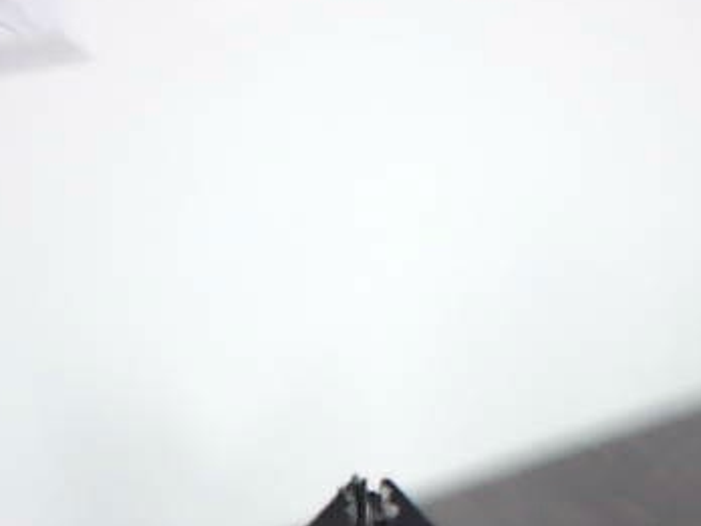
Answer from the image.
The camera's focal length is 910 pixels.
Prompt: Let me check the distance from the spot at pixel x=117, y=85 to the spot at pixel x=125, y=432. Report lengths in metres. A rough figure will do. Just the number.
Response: 0.29

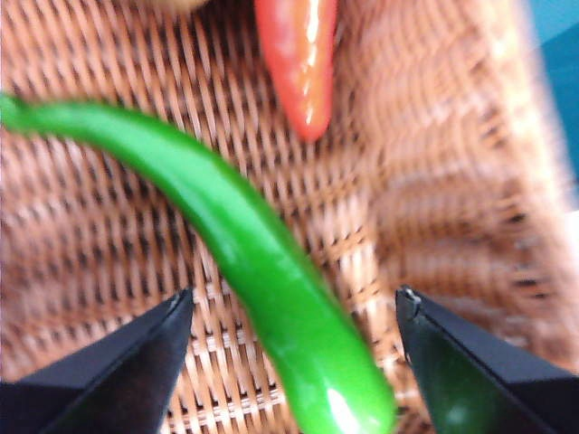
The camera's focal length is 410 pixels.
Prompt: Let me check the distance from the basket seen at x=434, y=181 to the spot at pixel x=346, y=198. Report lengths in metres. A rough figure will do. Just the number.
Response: 0.03

